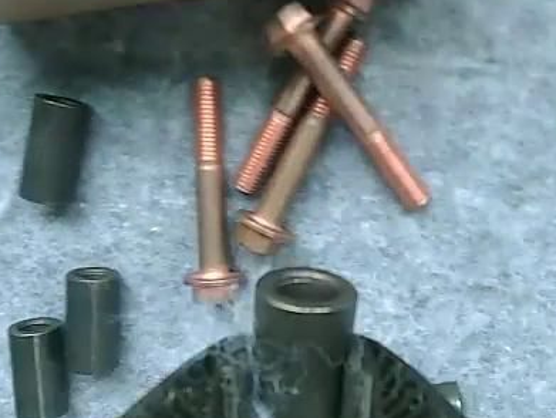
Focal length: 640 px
Need depth of pixel <367, 258> from the camera. Use m. A rough figure will do. Leave out the unit. -> 0.21
How far apart, point to point, are pixel <157, 184> and pixel <367, 258> (m)? A rough figure will do. Leave out the unit. -> 0.08
Work out how far pixel <204, 268> is from the camera's viewpoint. Use m. A rough figure will do. Leave out the unit. -> 0.22
What is the distance between the camera and pixel <231, 71> (m)? A rough figure will do. Leave out the unit. -> 0.21
